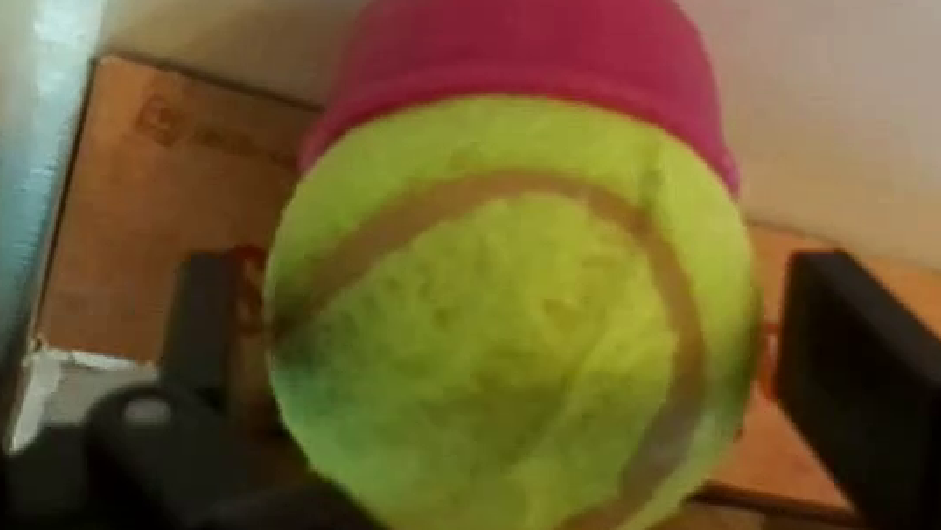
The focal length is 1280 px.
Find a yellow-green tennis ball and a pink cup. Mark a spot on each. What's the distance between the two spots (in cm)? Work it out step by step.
Yellow-green tennis ball: at (509, 336), depth: about 15.2 cm
Pink cup: at (539, 18), depth: about 16.7 cm
Difference in the image plane: about 4.0 cm
Depth difference = 16.7 - 15.2 = 1.5 cm
Total distance = sqrt(difference in the image plane^2 + depth difference^2) = sqrt(4.0^2 + 1.5^2) = 4.3 cm
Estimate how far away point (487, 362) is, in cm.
15.3
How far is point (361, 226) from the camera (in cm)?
16.0
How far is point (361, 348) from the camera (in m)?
0.159
